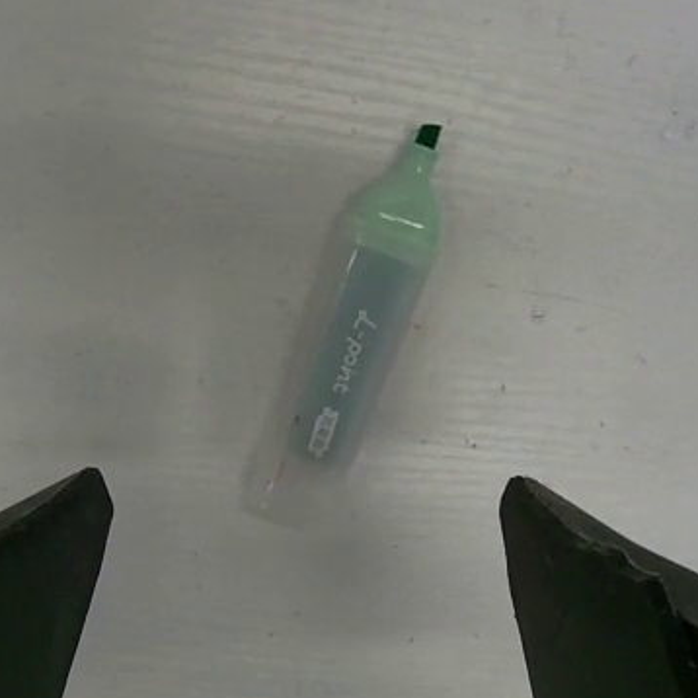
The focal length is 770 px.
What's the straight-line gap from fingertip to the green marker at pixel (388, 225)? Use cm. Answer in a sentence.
The gap from the gripper tips to the green marker at pixel (388, 225) is around 6.9 centimeters.

